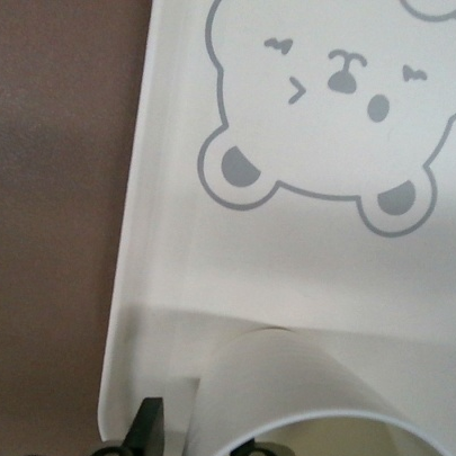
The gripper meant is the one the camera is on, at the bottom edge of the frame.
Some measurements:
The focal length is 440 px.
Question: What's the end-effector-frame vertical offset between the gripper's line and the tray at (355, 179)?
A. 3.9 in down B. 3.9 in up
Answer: B.

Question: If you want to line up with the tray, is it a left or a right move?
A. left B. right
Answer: B.

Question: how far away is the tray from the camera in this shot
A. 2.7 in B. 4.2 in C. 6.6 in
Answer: C.

